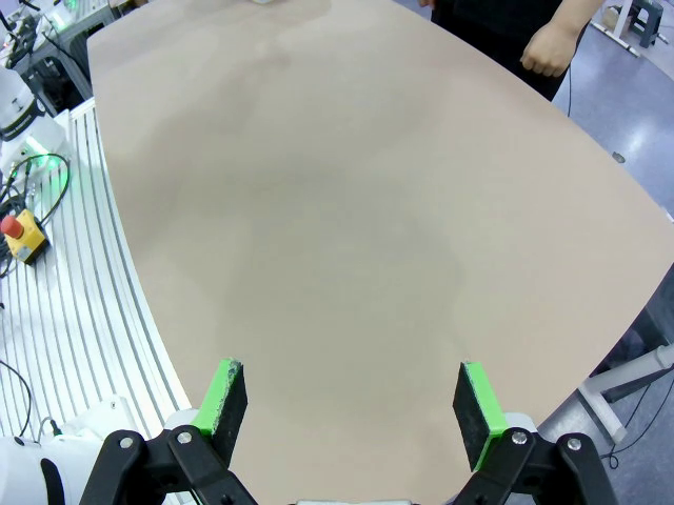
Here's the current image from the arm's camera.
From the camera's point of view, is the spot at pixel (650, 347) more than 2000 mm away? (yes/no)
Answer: no
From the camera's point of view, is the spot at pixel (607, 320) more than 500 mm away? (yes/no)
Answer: no
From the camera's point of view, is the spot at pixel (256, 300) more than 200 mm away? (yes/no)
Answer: yes
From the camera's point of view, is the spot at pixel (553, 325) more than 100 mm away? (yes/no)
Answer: yes
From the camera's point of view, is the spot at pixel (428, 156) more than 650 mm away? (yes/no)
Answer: no
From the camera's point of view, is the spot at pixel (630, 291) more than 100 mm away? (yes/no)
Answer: yes
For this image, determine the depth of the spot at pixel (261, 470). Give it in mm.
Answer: around 295 mm
